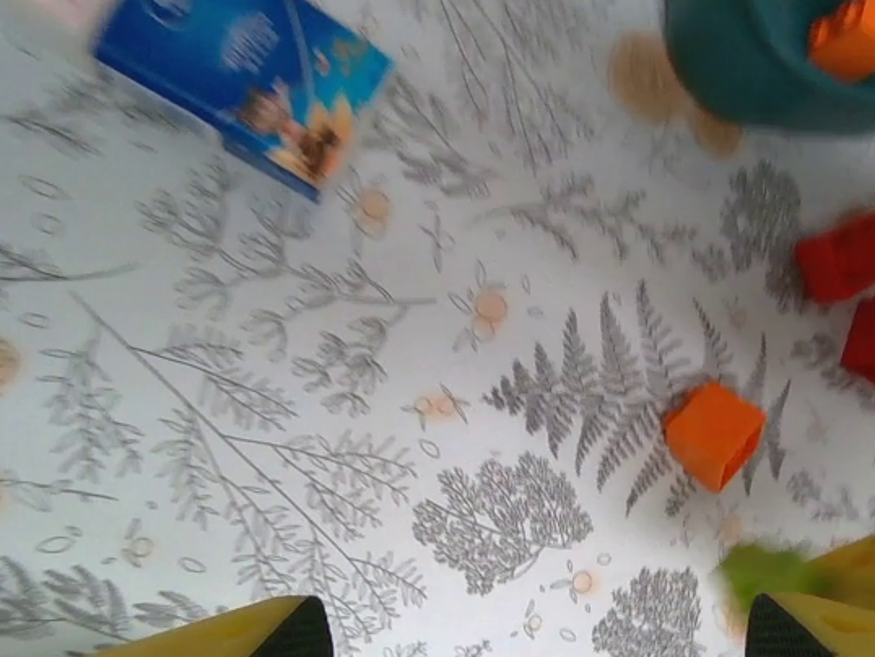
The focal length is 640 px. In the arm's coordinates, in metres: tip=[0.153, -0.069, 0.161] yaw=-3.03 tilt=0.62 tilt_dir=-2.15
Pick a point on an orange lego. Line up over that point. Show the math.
Orange lego: pixel (713, 435)
Where the gripper would land: (365, 490)
Offset right in the image: about 0.139 m
Offset up in the image: about 0.016 m
Image right, in the arm's axes = (cos(yaw), sin(yaw)) = (cos(-3.03), sin(-3.03)) = (-0.994, -0.111)
Image up, in the arm's axes = (-sin(yaw), cos(yaw)) = (0.111, -0.994)
Move = offset right * image right + offset up * image up = 0.139 * (-0.994, -0.111) + 0.016 * (0.111, -0.994) = (-0.136, -0.031) m
Target = tip + move = (0.153, -0.069) + (-0.136, -0.031) = (0.017, -0.100) m
Length of the move = sqrt((-0.136)^2 + (-0.031)^2) = 0.139 m
Lined up already (within 0.02 m)? 0.139 >= 0.02, so no
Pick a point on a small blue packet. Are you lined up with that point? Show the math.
Small blue packet: pixel (246, 73)
Where the gripper would land: (365, 490)
Offset right in the image: about -0.039 m
Offset up in the image: about 0.134 m
Image right, in the arm's axes = (cos(yaw), sin(yaw)) = (cos(-3.03), sin(-3.03)) = (-0.994, -0.111)
Image up, in the arm's axes = (-sin(yaw), cos(yaw)) = (0.111, -0.994)
Move = offset right * image right + offset up * image up = -0.039 * (-0.994, -0.111) + 0.134 * (0.111, -0.994) = (0.054, -0.129) m
Target = tip + move = (0.153, -0.069) + (0.054, -0.129) = (0.207, -0.198) m
Length of the move = sqrt(0.054^2 + (-0.129)^2) = 0.140 m
Lined up (within 0.02 m)? 0.140 >= 0.02, so no
